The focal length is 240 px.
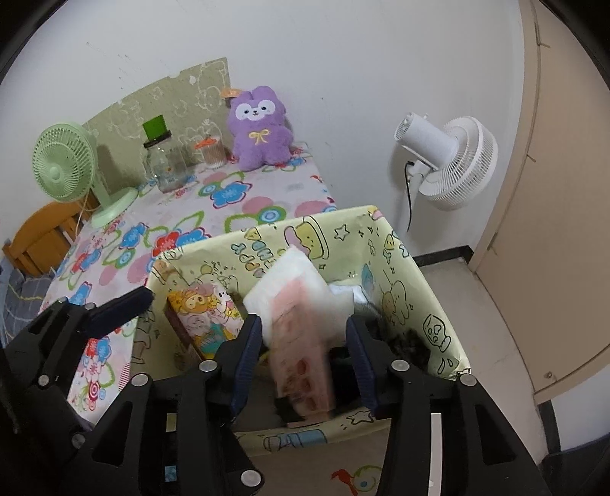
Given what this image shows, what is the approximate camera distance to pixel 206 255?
17.8 centimetres

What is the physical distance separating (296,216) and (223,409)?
0.31 m

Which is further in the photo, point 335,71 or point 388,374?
point 335,71

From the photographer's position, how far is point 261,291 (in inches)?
7.15

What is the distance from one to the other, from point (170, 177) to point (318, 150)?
410mm

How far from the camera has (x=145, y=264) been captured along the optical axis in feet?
1.05

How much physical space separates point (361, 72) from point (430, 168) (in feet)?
1.06

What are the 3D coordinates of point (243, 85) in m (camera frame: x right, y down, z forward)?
(-0.150, -0.444, 0.456)

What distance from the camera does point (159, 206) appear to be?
447 millimetres

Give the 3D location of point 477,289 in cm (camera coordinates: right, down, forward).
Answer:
(93.6, 14.6, 100.3)

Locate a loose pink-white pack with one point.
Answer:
(301, 343)

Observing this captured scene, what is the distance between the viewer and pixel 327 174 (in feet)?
2.25

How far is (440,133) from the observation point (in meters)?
0.45

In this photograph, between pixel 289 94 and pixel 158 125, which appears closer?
pixel 158 125

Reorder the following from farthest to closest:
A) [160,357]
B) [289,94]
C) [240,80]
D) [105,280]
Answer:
[289,94]
[240,80]
[105,280]
[160,357]

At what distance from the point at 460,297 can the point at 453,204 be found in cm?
73.8

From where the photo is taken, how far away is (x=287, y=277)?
167 millimetres

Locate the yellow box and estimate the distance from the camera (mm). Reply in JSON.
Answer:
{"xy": [416, 275], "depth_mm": 136}

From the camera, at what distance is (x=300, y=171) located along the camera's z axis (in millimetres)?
453
